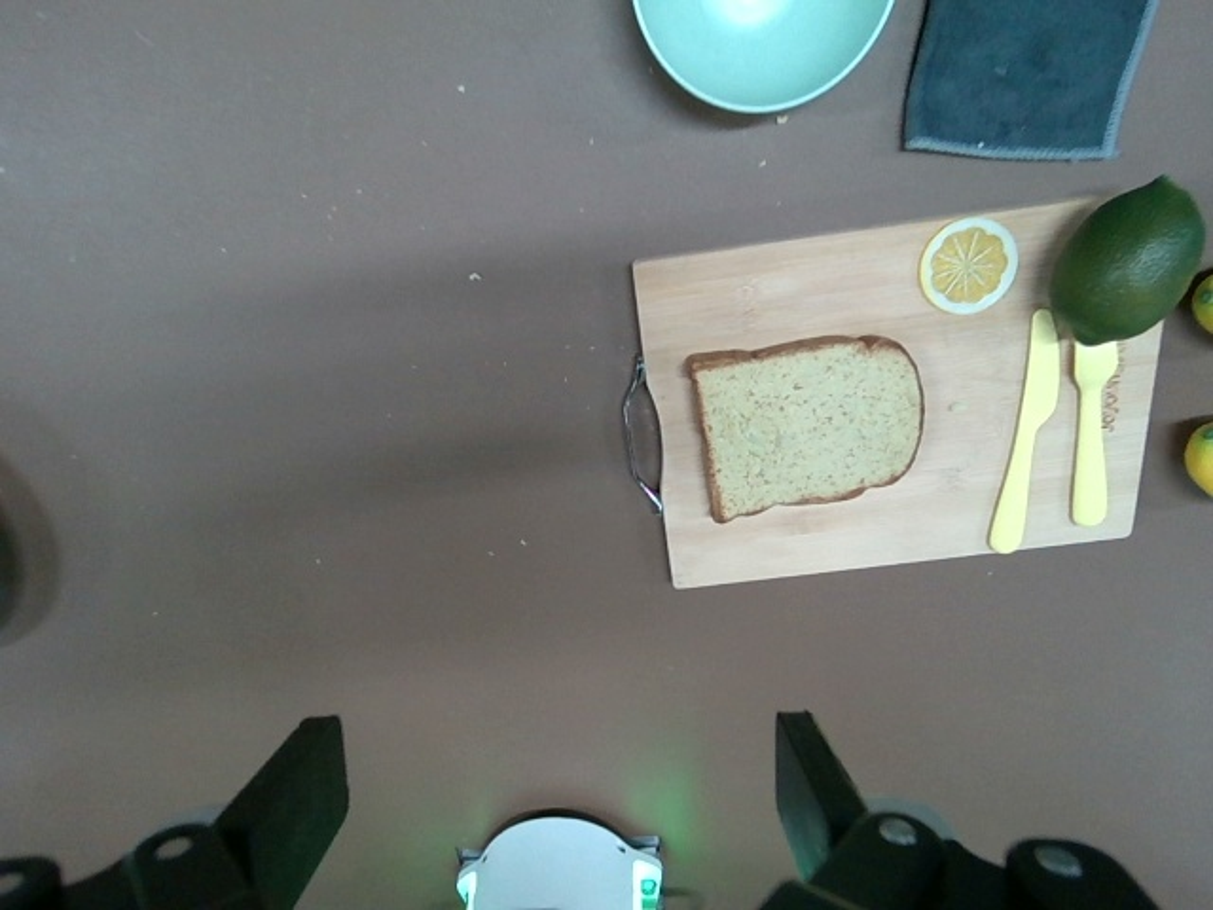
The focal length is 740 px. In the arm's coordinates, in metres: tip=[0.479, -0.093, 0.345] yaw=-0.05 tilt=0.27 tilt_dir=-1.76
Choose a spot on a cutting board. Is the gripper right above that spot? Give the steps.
Cutting board: at (963, 418)
Going straight down, the gripper lands at: (607, 350)
Gap right in the image ≈ 0.240 m
Gap up in the image ≈ -0.045 m
Image right, in the arm's axes = (cos(yaw), sin(yaw)) = (cos(-0.05), sin(-0.05)) = (0.999, -0.050)
Image up, in the arm's axes = (-sin(yaw), cos(yaw)) = (0.050, 0.999)
Move = gap right · image right + gap up · image up = 0.240 · (0.999, -0.050) + (-0.045) · (0.050, 0.999) = (0.238, -0.057) m
Goal = tip + move = (0.479, -0.093) + (0.238, -0.057) = (0.717, -0.150) m
Distance to move = √(0.238² + (-0.057)²) = 0.245 m
Lined up (within 0.02 m)? 0.245 ≥ 0.02, so no
